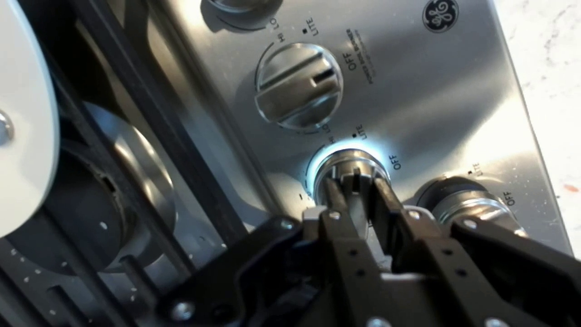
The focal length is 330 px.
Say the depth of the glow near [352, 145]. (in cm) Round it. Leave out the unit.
19
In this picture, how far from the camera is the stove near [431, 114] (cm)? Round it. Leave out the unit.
18
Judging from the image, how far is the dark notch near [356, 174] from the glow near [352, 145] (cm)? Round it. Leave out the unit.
3
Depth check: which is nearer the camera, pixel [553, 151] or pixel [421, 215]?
pixel [421, 215]
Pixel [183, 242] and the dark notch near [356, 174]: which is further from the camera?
pixel [183, 242]
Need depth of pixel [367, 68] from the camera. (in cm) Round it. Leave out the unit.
18
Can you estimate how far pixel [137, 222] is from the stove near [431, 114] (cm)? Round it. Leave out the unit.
22
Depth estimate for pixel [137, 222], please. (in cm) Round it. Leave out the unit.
26
